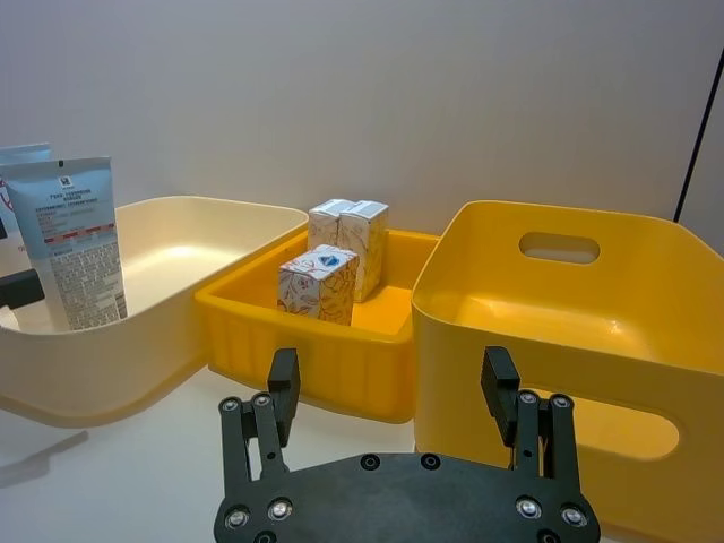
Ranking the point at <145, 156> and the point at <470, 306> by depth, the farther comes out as the point at <145, 156>.
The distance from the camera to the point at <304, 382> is 343mm.
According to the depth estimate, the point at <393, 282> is 535mm from the camera.
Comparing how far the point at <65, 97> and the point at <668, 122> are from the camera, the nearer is the point at <668, 122>.
